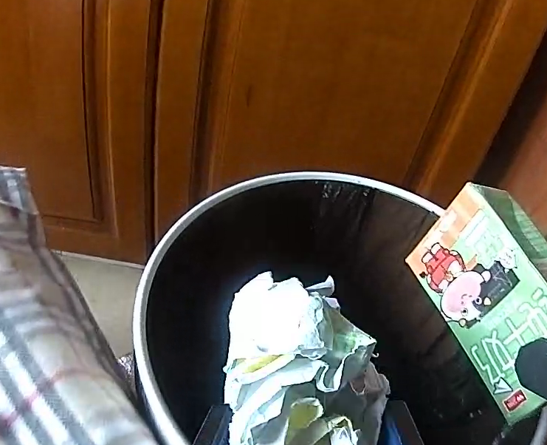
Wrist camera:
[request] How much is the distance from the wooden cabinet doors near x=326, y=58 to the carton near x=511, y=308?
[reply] The vector from the wooden cabinet doors near x=326, y=58 to the carton near x=511, y=308 has a length of 44.5 cm.
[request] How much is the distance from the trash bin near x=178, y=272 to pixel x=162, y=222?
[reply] The vector from the trash bin near x=178, y=272 to pixel x=162, y=222 has a length of 51.6 cm.
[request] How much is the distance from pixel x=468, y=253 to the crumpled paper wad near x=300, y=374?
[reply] The vector from pixel x=468, y=253 to the crumpled paper wad near x=300, y=374 has a length of 10.3 cm.
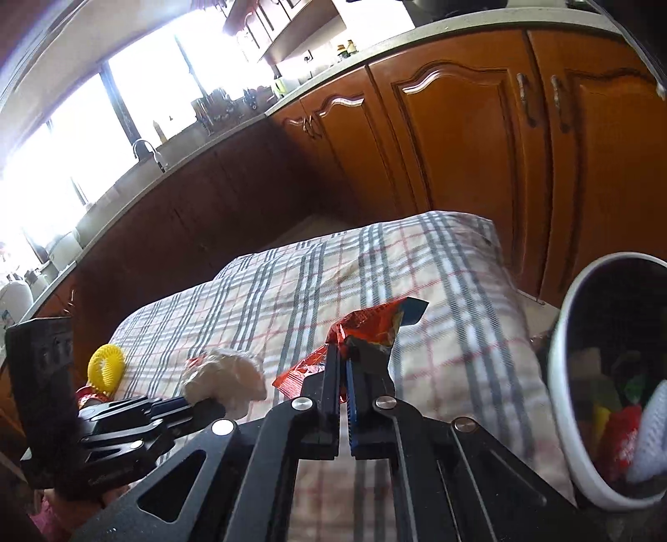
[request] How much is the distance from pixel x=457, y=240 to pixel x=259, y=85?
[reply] The vector from pixel x=457, y=240 to pixel x=259, y=85 has a length of 191.0 cm.
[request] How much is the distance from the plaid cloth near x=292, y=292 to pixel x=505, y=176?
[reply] The vector from the plaid cloth near x=292, y=292 to pixel x=505, y=176 has a length of 53.5 cm.
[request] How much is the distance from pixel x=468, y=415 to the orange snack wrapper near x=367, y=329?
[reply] The vector from pixel x=468, y=415 to the orange snack wrapper near x=367, y=329 has a length of 8.5 cm.
